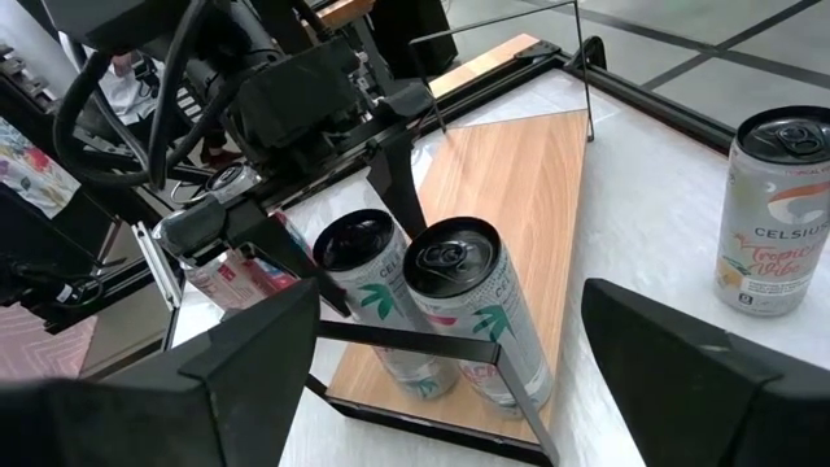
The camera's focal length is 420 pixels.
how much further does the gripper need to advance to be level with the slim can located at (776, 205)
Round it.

15 cm

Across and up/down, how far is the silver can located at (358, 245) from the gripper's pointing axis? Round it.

Left 4 cm / down 4 cm

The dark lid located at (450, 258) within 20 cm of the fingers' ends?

Yes

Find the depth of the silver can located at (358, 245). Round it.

25 cm

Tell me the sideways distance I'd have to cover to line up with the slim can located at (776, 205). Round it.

Right 21 cm

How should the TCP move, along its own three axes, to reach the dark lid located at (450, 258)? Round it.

Right 1 cm / down 4 cm / forward 11 cm

